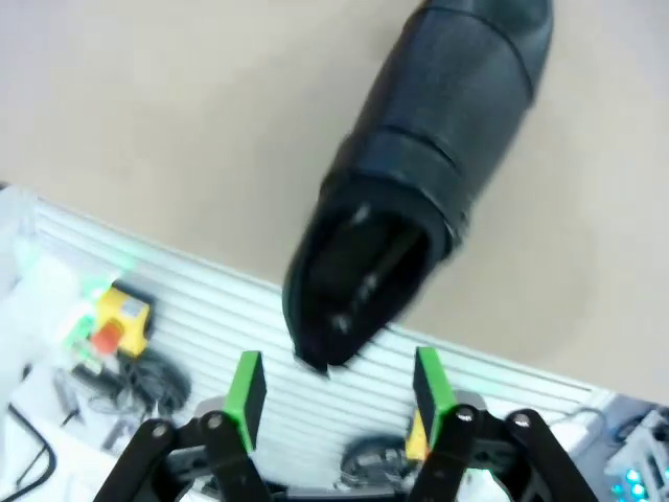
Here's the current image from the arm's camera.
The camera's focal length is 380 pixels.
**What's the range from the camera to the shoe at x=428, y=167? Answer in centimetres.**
15.4 centimetres.

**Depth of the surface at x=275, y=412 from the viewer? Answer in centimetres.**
Depth: 60.1 centimetres.

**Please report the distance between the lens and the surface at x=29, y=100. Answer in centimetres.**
Estimated at 24.2 centimetres.

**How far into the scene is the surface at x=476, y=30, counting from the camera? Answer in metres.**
It's roughly 0.149 metres from the lens.

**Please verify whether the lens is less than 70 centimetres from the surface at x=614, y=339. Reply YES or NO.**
YES

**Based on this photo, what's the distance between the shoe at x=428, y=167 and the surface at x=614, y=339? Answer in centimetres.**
Estimated: 28.0 centimetres.

